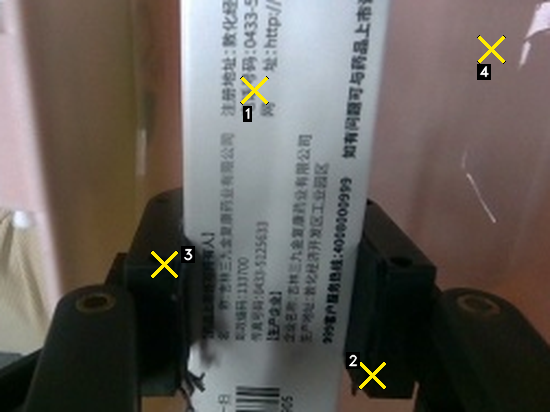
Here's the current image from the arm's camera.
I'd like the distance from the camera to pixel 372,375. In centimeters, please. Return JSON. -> {"value_cm": 8.3}
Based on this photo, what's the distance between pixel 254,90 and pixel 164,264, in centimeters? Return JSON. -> {"value_cm": 3.0}
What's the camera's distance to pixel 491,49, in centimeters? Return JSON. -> {"value_cm": 18.6}
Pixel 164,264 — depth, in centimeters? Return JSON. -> {"value_cm": 7.2}
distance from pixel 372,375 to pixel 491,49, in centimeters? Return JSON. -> {"value_cm": 14.8}
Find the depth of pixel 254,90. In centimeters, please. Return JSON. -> {"value_cm": 7.2}
